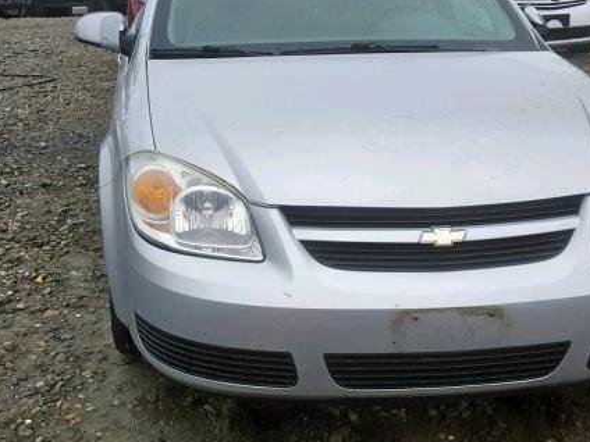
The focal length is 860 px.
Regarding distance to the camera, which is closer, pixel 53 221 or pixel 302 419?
pixel 302 419

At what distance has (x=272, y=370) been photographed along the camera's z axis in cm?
221

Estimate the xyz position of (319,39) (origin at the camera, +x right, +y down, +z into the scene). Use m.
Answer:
(0.09, -0.69, 3.24)

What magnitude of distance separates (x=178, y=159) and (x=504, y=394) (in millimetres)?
1073

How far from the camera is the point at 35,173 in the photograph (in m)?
5.64

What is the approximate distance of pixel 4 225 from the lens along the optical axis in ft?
15.1

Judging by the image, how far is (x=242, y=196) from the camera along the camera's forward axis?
2.25m

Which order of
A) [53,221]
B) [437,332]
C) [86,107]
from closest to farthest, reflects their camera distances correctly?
[437,332]
[53,221]
[86,107]

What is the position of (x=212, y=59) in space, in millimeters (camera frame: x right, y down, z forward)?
(-298, -583, 3091)

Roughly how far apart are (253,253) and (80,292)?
1.70 metres

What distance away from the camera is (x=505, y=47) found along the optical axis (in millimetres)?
3276

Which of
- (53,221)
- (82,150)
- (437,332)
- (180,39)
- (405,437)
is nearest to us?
(437,332)

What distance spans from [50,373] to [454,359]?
153cm

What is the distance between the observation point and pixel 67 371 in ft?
9.97

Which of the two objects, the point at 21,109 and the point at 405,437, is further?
the point at 21,109

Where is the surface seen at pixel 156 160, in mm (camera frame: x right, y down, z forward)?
(-384, -168, 2392)

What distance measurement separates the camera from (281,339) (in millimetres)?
2144

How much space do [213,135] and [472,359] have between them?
37.0 inches

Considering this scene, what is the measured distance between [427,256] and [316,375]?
0.41m

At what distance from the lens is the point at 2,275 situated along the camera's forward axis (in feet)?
12.9

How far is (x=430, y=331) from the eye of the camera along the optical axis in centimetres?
213

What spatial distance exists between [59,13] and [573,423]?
83.0 ft

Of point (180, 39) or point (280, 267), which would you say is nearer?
point (280, 267)
